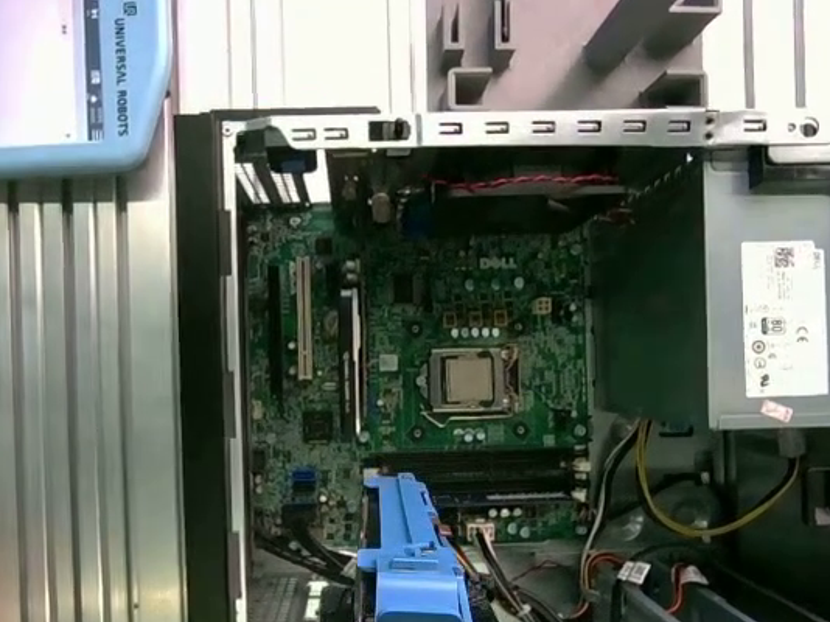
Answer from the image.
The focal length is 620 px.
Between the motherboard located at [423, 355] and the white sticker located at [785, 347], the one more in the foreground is the white sticker.
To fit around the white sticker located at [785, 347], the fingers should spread 4.2 cm.
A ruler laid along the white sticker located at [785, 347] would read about 7.7 cm.
